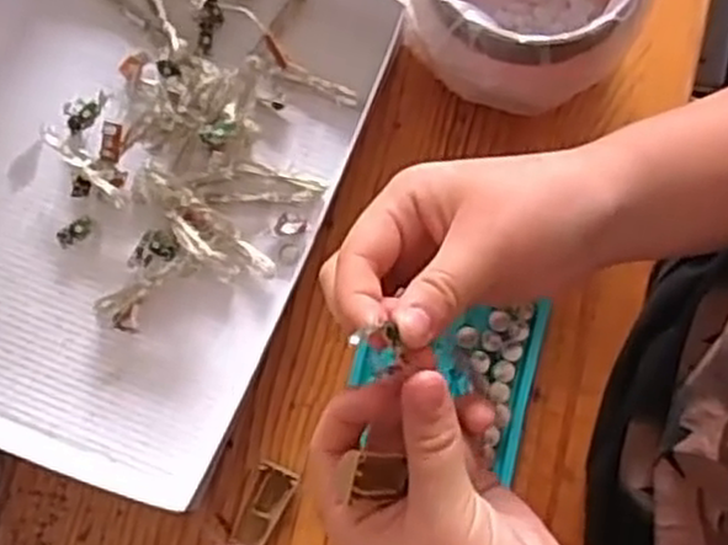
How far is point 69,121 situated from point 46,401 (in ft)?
0.50

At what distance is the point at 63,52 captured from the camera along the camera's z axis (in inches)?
20.33

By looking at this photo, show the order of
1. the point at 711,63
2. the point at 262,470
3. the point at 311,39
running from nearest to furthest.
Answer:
the point at 262,470 < the point at 311,39 < the point at 711,63

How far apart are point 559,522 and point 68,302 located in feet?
0.94

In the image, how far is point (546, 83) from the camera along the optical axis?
1.511 ft

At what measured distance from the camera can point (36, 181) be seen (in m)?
0.50

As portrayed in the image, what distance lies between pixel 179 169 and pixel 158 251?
4.9 cm

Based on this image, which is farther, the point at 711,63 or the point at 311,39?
the point at 711,63

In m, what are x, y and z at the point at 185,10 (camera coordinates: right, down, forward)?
(-0.100, -0.146, 0.502)

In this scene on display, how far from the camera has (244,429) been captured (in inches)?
18.62

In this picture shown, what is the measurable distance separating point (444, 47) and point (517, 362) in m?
0.17

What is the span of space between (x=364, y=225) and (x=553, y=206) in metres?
0.07

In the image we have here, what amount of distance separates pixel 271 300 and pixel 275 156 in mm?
82

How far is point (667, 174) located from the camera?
360 mm

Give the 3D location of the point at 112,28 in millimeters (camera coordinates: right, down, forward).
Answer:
(-145, -141, 520)

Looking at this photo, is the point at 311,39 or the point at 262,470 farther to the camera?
the point at 311,39

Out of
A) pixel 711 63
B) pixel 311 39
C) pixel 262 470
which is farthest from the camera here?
pixel 711 63

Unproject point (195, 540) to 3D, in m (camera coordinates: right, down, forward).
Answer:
(-0.088, 0.139, 0.462)

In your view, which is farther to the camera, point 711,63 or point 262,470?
point 711,63

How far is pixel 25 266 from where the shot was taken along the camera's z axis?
49.1cm

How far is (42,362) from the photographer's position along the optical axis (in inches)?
18.93

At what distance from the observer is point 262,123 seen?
50.2cm

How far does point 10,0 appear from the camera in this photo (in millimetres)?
506
